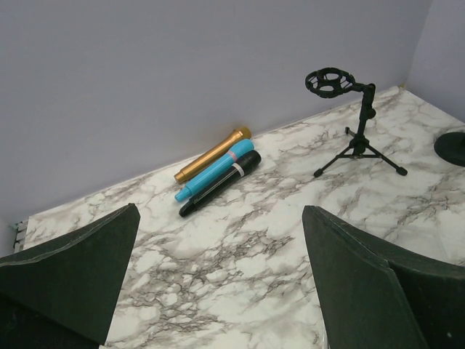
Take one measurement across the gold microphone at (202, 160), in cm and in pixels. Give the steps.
Real span ≈ 22.9 cm
Edge pixels: (176, 179), (248, 129)
Span in pixels = √((248 − 176)² + (179 − 129)²) = 88 px
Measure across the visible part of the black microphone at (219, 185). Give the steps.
Real span ≈ 23.0 cm
Edge pixels: (183, 216), (258, 153)
Span in pixels = √((258 − 183)² + (216 − 153)²) = 98 px
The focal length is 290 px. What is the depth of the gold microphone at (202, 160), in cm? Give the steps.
Distance from the camera = focal length × real span / span in pixels = 290 × 22.9 / 88 = 75.5 cm
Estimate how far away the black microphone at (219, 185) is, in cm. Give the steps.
Distance from the camera = focal length × real span / span in pixels = 290 × 23.0 / 98 = 68.1 cm
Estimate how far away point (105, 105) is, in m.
0.60
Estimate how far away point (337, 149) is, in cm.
71.7
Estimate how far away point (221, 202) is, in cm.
64.8
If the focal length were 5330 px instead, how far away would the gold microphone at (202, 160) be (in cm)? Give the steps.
Distance from the camera = focal length × real span / span in pixels = 5330 × 22.9 / 88 = 1387.0 cm
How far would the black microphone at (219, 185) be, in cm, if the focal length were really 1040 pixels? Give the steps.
Distance from the camera = focal length × real span / span in pixels = 1040 × 23.0 / 98 = 244.1 cm
